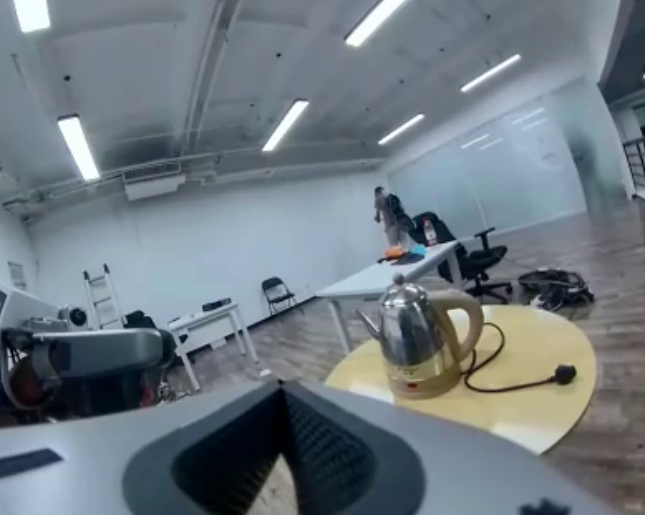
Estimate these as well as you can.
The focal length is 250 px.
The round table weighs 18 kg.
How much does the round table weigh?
18 kg
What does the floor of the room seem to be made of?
The floor seems to be made of wood or wood-look planks.
Less than 0.7 meters between the lens and the kettle at (423, 325)?
Yep.
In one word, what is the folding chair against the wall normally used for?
Sitting
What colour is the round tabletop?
Pale yellow
